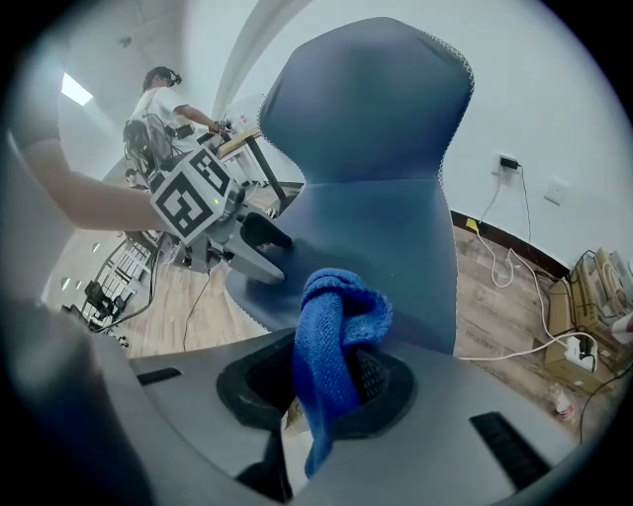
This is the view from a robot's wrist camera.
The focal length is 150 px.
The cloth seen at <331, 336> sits 6.8 centimetres from the camera.
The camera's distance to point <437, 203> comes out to 22.2 centimetres.
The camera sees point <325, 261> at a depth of 22.6 centimetres.
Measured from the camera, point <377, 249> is 20.9 centimetres away.
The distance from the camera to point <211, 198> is 11.8 centimetres.
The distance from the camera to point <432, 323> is 12.5 centimetres.
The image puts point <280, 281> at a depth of 19.4 centimetres.
